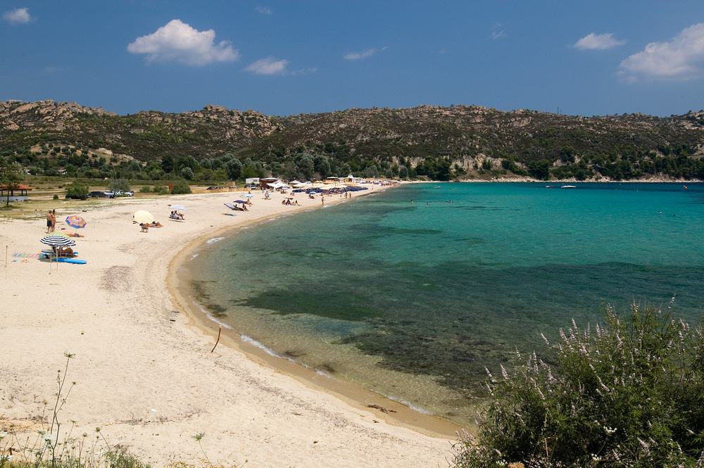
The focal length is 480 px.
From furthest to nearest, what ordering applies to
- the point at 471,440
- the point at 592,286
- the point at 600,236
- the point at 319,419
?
the point at 600,236, the point at 592,286, the point at 319,419, the point at 471,440

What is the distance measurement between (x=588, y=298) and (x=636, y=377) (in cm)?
1349

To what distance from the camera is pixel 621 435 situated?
4.59 meters

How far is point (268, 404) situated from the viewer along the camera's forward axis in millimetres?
8922

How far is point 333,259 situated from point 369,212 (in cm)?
2918

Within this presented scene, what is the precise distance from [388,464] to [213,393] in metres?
3.83

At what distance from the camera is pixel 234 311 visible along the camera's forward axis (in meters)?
15.7

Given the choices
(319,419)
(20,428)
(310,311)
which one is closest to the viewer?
(20,428)

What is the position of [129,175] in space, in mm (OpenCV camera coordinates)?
(-36647, -9641, 79375)

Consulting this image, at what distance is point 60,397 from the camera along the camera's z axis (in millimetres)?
8148

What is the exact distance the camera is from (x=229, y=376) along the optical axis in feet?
33.0

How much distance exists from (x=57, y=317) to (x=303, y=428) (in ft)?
27.4

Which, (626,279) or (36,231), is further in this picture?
(36,231)

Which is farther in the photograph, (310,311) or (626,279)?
(626,279)

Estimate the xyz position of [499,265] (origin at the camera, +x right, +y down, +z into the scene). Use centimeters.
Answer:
(727, 156, 2370)

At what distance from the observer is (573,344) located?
18.5 feet

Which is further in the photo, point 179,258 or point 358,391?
point 179,258

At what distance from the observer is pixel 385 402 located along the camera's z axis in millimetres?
9648

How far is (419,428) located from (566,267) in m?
17.4

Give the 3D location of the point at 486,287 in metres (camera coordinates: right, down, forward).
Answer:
(5.34, 2.13, 19.16)

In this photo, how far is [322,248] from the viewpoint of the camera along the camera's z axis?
28.9 m

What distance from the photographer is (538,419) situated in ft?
16.9

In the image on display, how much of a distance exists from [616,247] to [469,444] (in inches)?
1165
